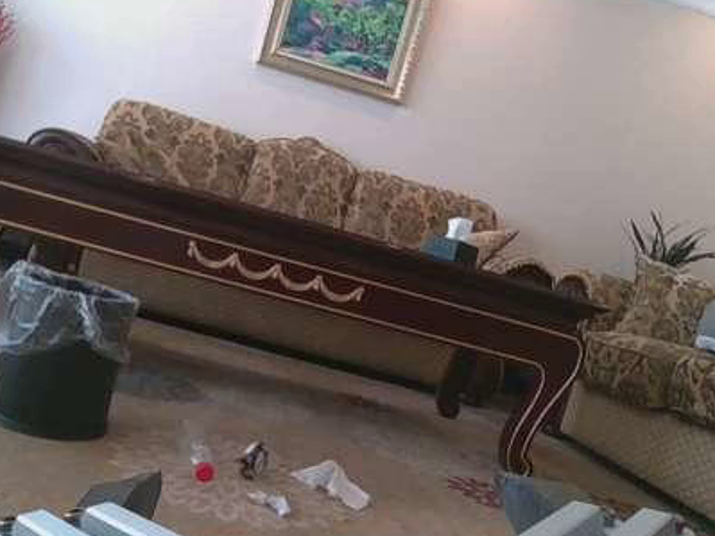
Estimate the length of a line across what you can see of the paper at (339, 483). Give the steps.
Real size: about 13.0 cm
Edge pixels: (310, 467), (370, 500)
Size in the image = sqrt((370 - 310)^2 + (500 - 467)^2) = 68 px
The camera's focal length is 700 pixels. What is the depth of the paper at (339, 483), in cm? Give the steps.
Distance from the camera = focal length * real size / size in the image = 700 * 13.0 / 68 = 133.8 cm
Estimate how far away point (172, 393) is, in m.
1.772
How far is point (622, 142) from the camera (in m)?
3.807
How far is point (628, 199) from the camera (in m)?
3.831
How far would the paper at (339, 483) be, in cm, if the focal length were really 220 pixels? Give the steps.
Distance from the camera = focal length * real size / size in the image = 220 * 13.0 / 68 = 42.1 cm
